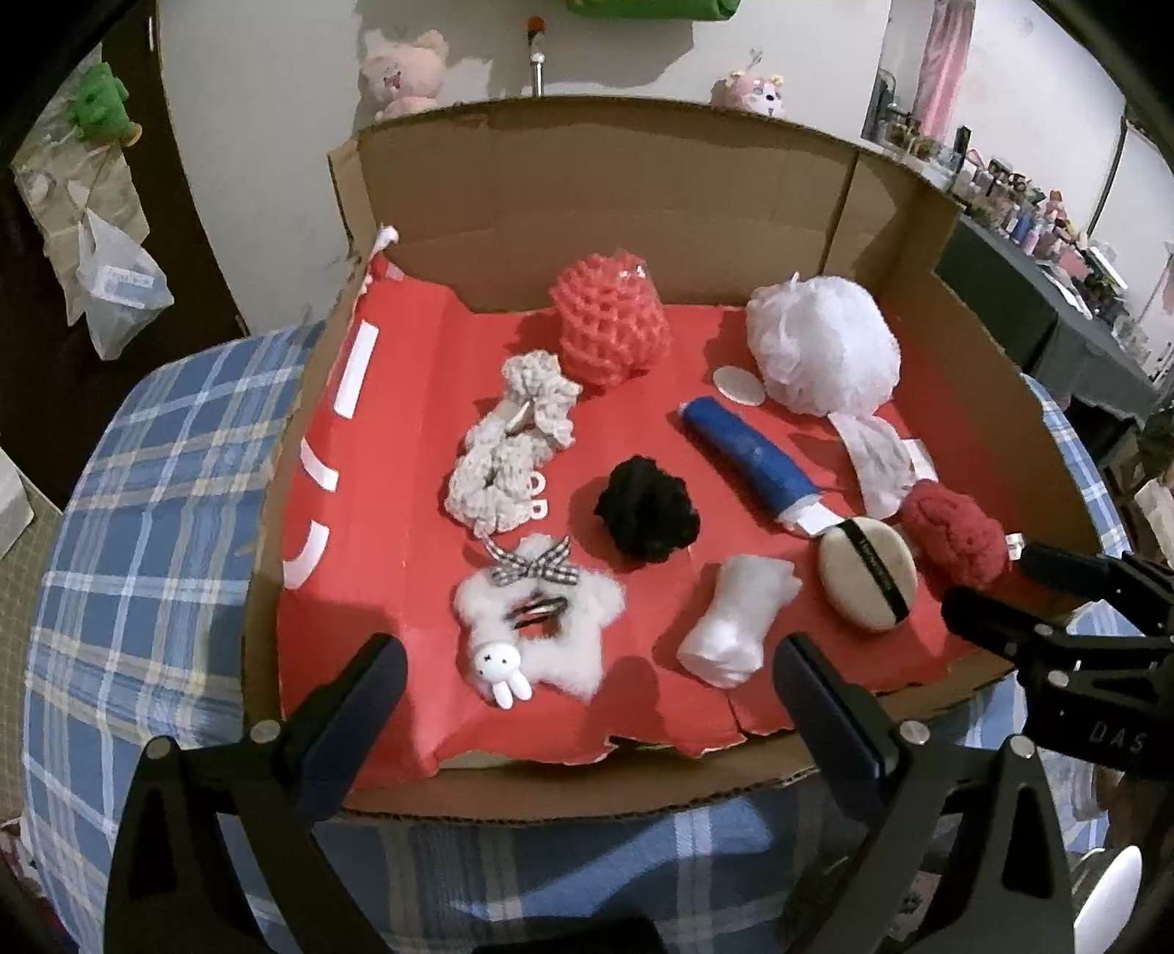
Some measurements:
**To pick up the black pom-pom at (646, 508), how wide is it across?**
~1.3 inches

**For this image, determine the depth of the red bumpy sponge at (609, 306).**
~7.6 inches

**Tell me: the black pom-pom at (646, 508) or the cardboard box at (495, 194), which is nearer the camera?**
The black pom-pom

